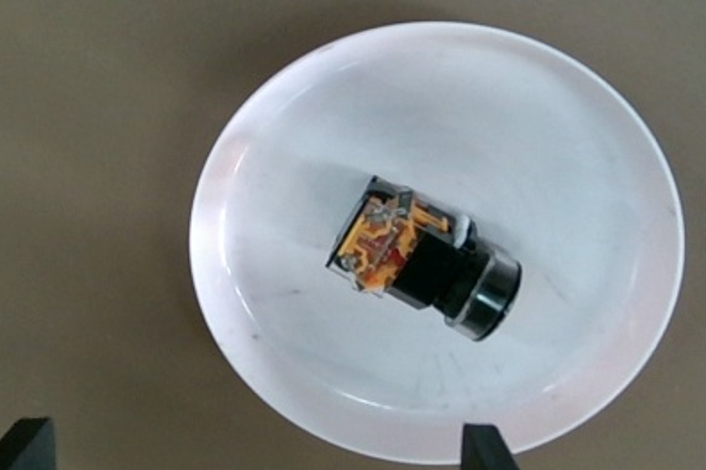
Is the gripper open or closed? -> It's open.
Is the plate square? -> No, it's round.
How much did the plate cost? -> Can't tell from the photo.
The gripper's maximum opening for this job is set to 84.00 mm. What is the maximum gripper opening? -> The maximum gripper opening is 84.00 mm.
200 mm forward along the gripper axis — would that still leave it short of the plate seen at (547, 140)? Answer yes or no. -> no
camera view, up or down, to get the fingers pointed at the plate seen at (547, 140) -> up
